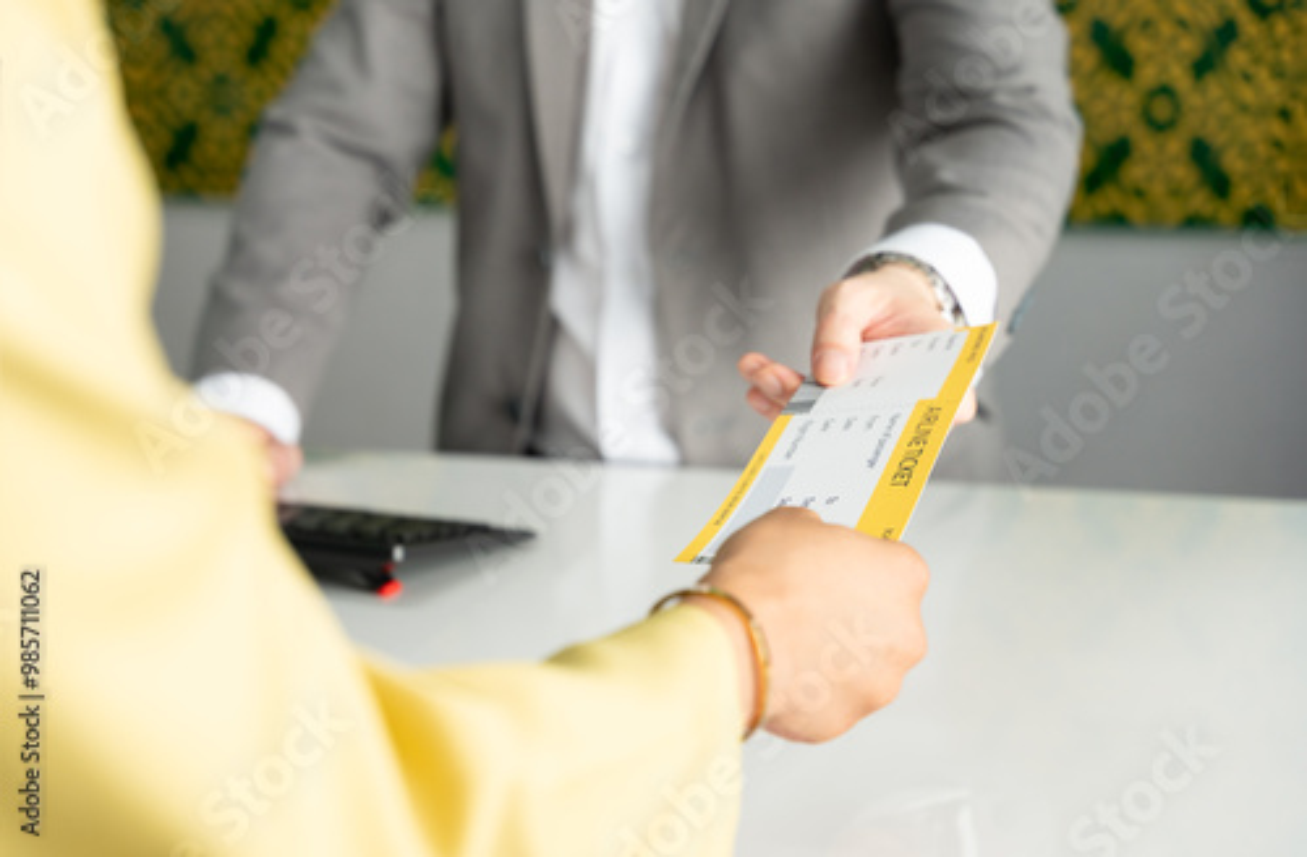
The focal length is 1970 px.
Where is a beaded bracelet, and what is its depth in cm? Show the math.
Pixel: (751, 638)
Edge pixels: (699, 583), (764, 717)
Span in the image = √((764 − 699)² + (717 − 583)²) = 149 px
Real span ≈ 6.0 cm
Distance from the camera = focal length × real span / span in the image = 1970 × 6.0 / 149 = 79.3 cm
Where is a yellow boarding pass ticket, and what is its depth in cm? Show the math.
Pixel: (858, 440)
Edge pixels: (678, 560), (992, 338)
Span in the image = √((992 − 678)² + (560 − 338)²) = 385 px
Real span ≈ 19.1 cm
Distance from the camera = focal length × real span / span in the image = 1970 × 19.1 / 385 = 97.7 cm
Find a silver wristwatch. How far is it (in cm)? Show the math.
Pixel: (926, 273)
Edge pixels: (871, 254), (965, 317)
Span in the image = √((965 − 871)² + (317 − 254)²) = 113 px
Real span ≈ 7.2 cm
Distance from the camera = focal length × real span / span in the image = 1970 × 7.2 / 113 = 125.5 cm
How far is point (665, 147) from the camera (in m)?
1.650
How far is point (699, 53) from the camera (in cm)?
161.1
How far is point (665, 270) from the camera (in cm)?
164.7
